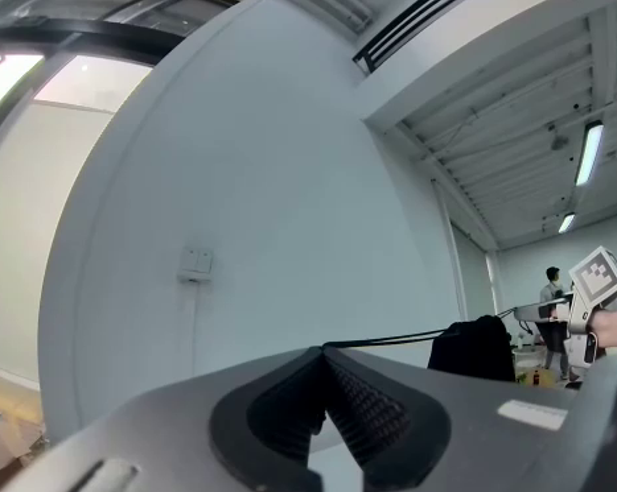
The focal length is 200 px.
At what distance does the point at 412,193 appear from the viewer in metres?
1.450

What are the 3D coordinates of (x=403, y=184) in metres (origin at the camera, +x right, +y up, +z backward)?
(0.718, 0.476, -1.378)

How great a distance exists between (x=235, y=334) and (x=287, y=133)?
2.685 feet

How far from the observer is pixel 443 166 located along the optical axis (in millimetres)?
1988

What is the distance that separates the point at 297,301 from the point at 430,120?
1972 mm

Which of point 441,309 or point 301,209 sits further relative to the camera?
point 441,309

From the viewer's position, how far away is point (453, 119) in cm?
140.3

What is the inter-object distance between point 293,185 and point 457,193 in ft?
8.148

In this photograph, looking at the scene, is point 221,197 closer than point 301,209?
Yes

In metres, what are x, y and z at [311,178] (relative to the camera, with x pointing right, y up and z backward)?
(0.010, 0.289, -0.825)

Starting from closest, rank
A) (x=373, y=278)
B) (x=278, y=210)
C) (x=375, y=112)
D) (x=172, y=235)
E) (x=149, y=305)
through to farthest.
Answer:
(x=149, y=305)
(x=172, y=235)
(x=278, y=210)
(x=373, y=278)
(x=375, y=112)

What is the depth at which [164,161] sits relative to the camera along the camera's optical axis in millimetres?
507

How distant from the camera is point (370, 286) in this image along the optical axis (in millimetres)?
849

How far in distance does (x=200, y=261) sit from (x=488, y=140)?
2.682 metres

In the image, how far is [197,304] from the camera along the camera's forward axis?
0.473 metres

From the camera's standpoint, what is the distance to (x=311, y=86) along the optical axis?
1.070 metres

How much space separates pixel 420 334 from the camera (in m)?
0.973
